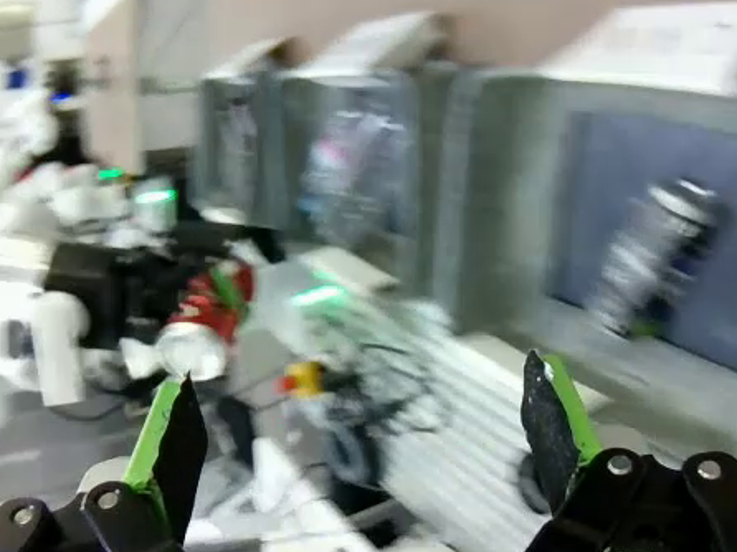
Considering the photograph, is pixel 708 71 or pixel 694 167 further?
pixel 694 167

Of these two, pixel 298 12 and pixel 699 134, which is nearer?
pixel 699 134

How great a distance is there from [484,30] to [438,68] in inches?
2.33

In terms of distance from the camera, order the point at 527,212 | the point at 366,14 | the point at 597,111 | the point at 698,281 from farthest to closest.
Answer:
the point at 366,14
the point at 527,212
the point at 597,111
the point at 698,281

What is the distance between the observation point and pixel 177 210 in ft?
6.29

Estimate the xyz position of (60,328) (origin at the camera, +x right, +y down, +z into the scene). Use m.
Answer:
(-0.201, 0.036, 0.358)

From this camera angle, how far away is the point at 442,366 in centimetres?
90.1

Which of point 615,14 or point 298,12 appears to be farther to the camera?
point 298,12

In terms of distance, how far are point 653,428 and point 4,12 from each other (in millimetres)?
5788

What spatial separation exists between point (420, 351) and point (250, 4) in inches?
25.45

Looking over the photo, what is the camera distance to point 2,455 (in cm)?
373.0

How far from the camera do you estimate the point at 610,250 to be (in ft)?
1.49

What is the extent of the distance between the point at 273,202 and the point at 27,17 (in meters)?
5.17

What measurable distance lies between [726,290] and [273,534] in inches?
38.60

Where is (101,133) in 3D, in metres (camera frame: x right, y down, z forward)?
(-1.133, -0.600, 2.332)

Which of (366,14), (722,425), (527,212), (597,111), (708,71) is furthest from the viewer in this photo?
(366,14)

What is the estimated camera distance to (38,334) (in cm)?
35.6

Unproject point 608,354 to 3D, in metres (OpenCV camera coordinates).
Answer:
(0.189, 0.063, 0.445)

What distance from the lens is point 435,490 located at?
0.97 meters

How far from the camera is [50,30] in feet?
15.02

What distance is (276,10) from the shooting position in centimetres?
86.2

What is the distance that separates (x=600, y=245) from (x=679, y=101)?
13.8cm

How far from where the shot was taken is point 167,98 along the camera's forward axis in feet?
7.40
